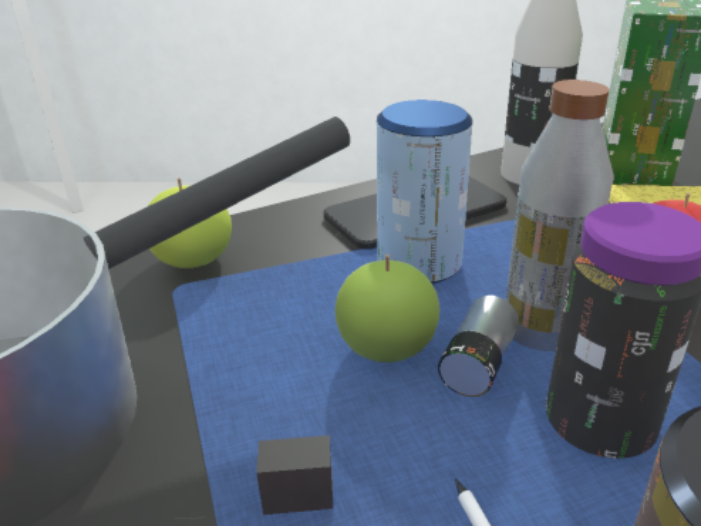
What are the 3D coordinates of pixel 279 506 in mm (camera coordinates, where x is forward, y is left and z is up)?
(308, 34, -116)

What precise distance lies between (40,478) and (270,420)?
0.377 ft

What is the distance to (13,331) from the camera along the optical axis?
429 millimetres

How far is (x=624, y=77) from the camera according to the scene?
530 millimetres

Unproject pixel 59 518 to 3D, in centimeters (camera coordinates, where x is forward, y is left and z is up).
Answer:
(31.6, 13.9, -12.2)

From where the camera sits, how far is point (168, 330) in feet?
1.442

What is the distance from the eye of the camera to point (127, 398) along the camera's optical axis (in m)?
0.360

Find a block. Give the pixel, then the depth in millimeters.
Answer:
(295, 475), 297 millimeters

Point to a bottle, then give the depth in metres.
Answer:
(543,47), 0.552 metres

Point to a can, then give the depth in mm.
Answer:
[423,185], 429 mm

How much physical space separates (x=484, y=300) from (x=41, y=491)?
260mm

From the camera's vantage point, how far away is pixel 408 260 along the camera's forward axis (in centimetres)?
46.2

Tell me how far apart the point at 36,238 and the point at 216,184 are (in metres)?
0.113

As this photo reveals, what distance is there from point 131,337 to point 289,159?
0.523ft

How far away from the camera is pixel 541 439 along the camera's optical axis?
1.125ft

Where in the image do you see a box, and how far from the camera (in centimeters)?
(654, 87), 52.7 centimeters

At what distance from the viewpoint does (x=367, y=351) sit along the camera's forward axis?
379 millimetres

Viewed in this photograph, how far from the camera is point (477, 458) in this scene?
334mm
